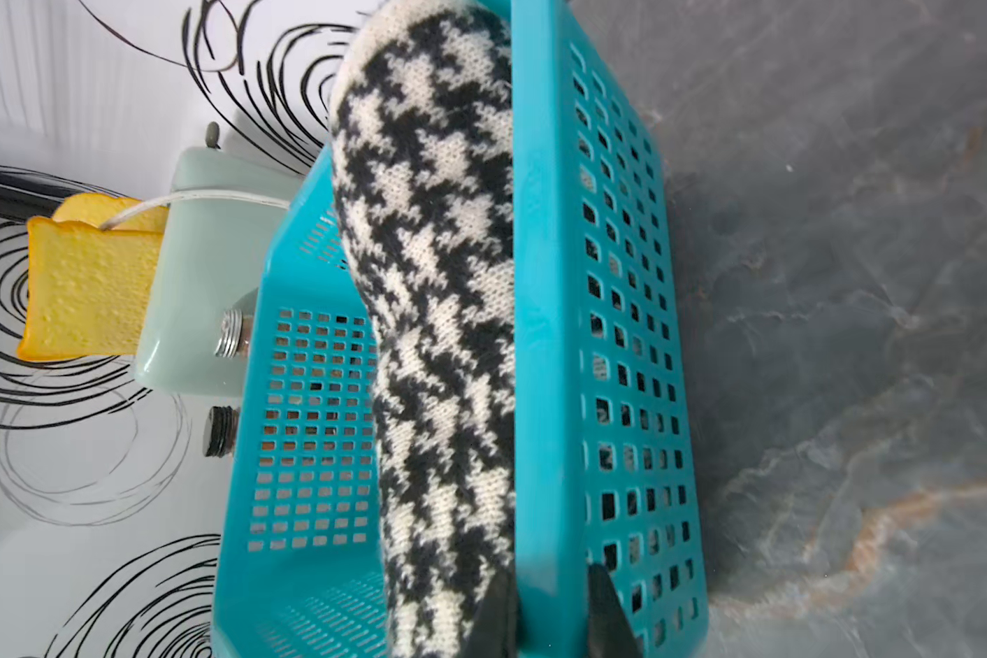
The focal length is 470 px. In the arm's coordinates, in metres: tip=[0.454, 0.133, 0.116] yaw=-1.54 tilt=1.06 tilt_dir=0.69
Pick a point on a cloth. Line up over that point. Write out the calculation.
Cloth: at (419, 120)
Where the gripper would land: (775, 544)
Error right in the image ≈ -0.057 m
Error up in the image ≈ 0.132 m
Image right, in the arm's axes = (cos(yaw), sin(yaw)) = (cos(-1.54), sin(-1.54)) = (0.031, -1.000)
Image up, in the arm's axes = (-sin(yaw), cos(yaw)) = (1.000, 0.031)
Move = error right · image right + error up · image up = -0.057 · (0.031, -1.000) + 0.132 · (1.000, 0.031) = (0.130, 0.061) m
Target = tip + move = (0.454, 0.133) + (0.130, 0.061) = (0.584, 0.194) m
Length of the move = √(0.130² + 0.061²) = 0.144 m
Lined up already (within 0.02 m)? 0.144 ≥ 0.02, so no
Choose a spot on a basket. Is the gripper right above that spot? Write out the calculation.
Basket: at (606, 499)
Where the gripper would land: (775, 544)
Error right in the image ≈ -0.006 m
Error up in the image ≈ 0.015 m
Image right, in the arm's axes = (cos(yaw), sin(yaw)) = (cos(-1.54), sin(-1.54)) = (0.031, -1.000)
Image up, in the arm's axes = (-sin(yaw), cos(yaw)) = (1.000, 0.031)
Move = error right · image right + error up · image up = -0.006 · (0.031, -1.000) + 0.015 · (1.000, 0.031) = (0.015, 0.006) m
Target = tip + move = (0.454, 0.133) + (0.015, 0.006) = (0.469, 0.139) m
Length of the move = √(0.015² + 0.006²) = 0.016 m
Lined up (within 0.02 m)? 0.016 < 0.02, so yes
